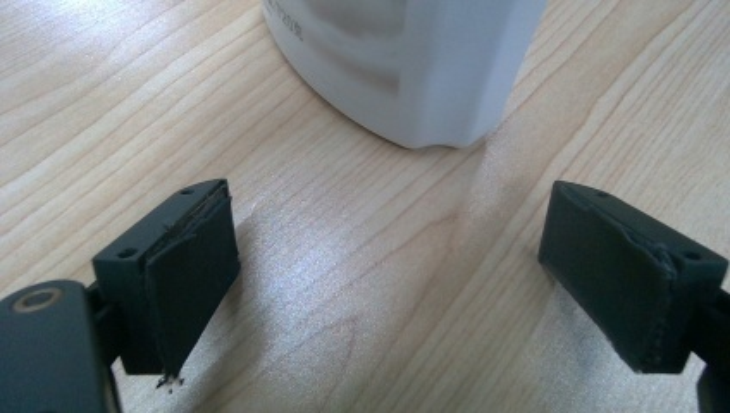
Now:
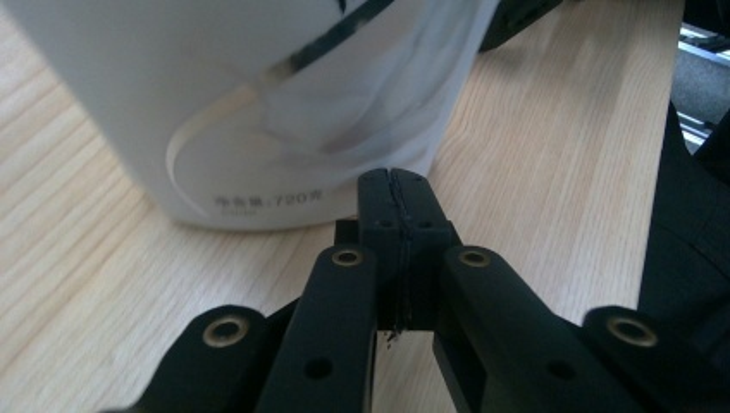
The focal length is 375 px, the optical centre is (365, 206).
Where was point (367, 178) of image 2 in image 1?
moved
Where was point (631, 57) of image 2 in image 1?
out of view
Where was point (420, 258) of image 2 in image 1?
moved
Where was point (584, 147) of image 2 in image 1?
out of view
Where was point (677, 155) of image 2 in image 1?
out of view
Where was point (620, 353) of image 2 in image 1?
on the gripper
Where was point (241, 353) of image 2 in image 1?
on the gripper
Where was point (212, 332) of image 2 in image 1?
on the gripper
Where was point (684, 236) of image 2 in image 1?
out of view
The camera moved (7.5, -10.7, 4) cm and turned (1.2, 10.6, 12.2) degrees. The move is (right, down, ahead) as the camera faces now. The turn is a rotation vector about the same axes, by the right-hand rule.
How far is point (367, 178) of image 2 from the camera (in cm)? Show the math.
In image 1: it moved, so can't triangulate
Depth ~ 10.1 cm
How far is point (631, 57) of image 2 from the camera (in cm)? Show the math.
In image 1: out of view, so can't triangulate
Depth ~ 18.2 cm
